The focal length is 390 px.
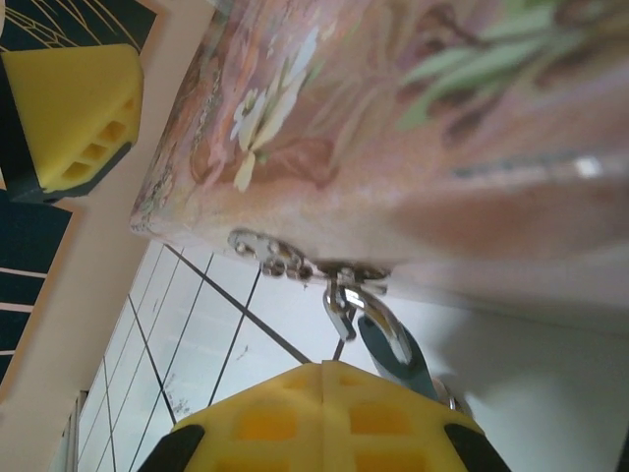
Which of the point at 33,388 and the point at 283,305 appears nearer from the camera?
the point at 283,305

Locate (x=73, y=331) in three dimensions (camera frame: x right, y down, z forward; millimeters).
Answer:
(-390, 149, 623)

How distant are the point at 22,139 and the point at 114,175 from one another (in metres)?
0.514

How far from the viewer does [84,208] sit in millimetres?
607

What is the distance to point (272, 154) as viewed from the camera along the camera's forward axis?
0.215ft

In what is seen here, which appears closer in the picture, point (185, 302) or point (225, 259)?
point (225, 259)

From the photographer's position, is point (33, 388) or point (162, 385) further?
point (33, 388)

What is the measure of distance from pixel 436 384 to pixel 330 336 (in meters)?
0.060

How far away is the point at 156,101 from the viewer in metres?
0.636

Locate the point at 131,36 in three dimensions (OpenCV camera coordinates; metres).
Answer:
(-0.292, -0.324, 0.613)

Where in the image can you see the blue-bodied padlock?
(393, 352)

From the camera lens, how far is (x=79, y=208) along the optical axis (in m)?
0.605

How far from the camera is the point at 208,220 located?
81 millimetres

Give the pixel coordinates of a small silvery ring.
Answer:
(448, 393)

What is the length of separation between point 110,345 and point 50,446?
9.30 inches

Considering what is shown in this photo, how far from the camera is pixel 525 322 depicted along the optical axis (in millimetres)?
106

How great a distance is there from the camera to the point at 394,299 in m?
0.147

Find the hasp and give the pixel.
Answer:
[280,258]

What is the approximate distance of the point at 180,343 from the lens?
32.6 centimetres

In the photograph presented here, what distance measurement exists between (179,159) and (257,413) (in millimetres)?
90
